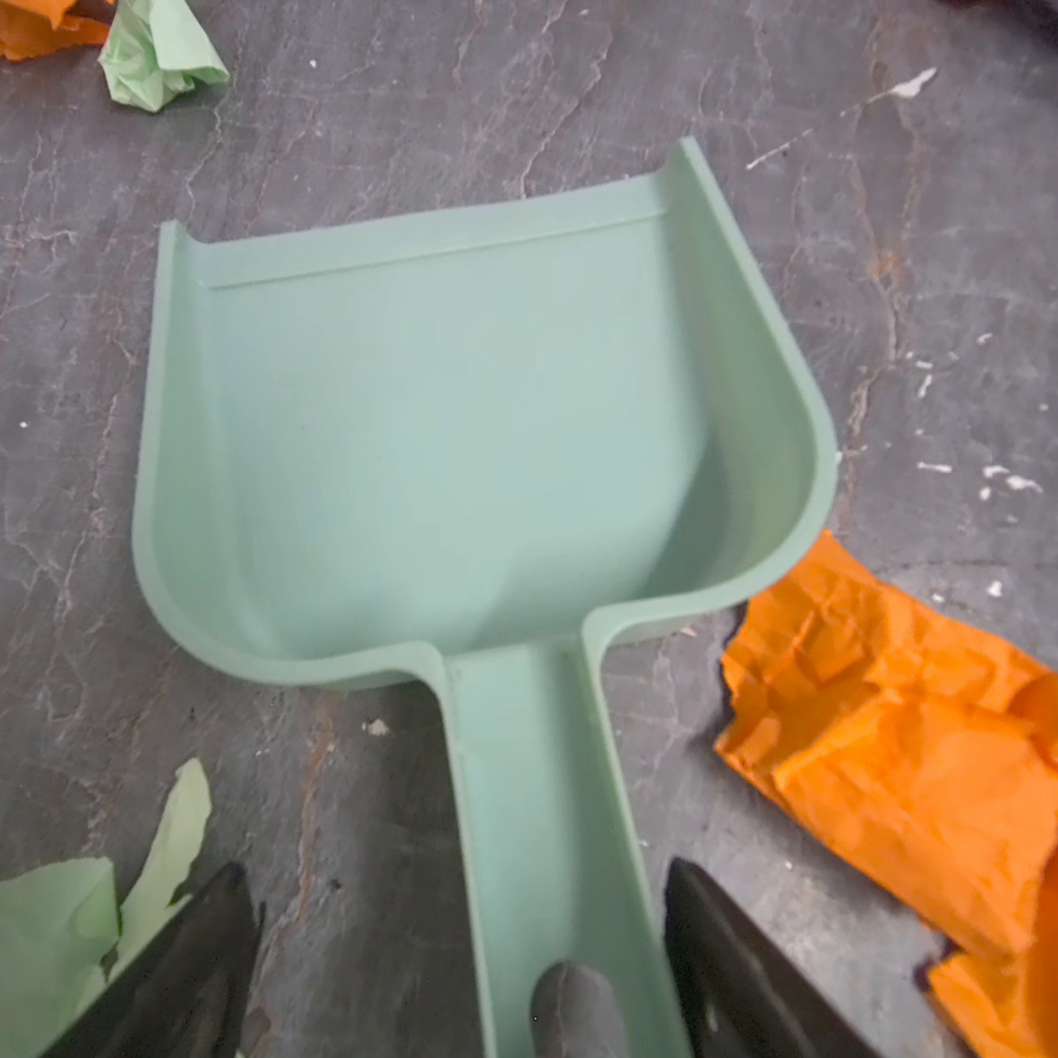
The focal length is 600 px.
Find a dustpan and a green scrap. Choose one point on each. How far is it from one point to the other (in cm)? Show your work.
Dustpan: pixel (489, 431), depth ≈ 15.2 cm
Green scrap: pixel (155, 57), depth ≈ 18.2 cm
Difference in the image plane ≈ 14.9 cm
Depth difference = 18.2 − 15.2 = 3.0 cm
Straight-line distance = √(difference in the image plane² + depth difference²) = √(14.9² + 3.0²) = 15.2 cm
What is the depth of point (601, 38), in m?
0.189
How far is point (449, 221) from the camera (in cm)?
17.0
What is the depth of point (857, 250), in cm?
16.2
